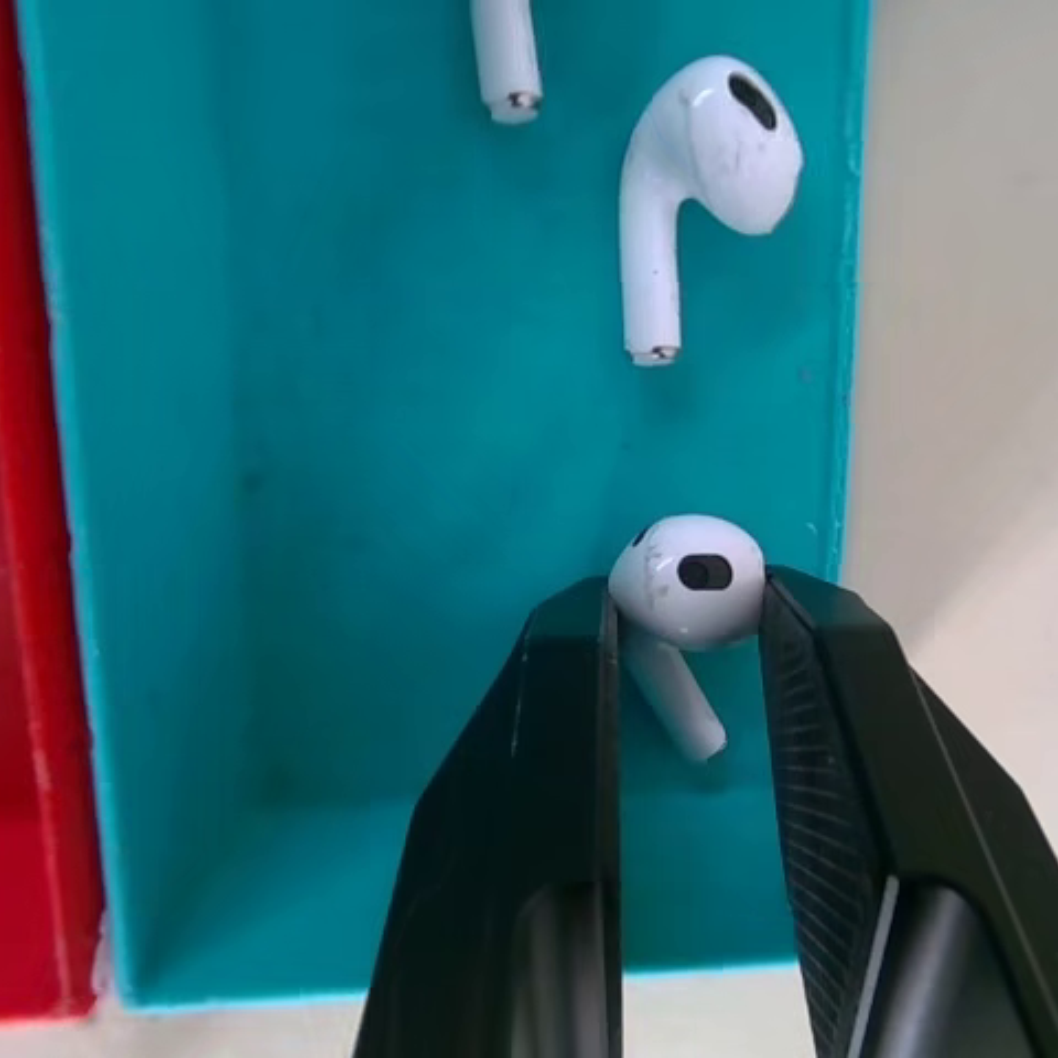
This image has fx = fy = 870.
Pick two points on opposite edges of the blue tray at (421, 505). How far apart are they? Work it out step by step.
Actual size ~ 8.5 cm
Edges: (69, 505), (845, 505)
Size in pixels = 845 - 69 = 776 px
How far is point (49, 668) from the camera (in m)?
0.08
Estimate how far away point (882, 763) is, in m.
0.06
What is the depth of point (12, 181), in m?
0.08
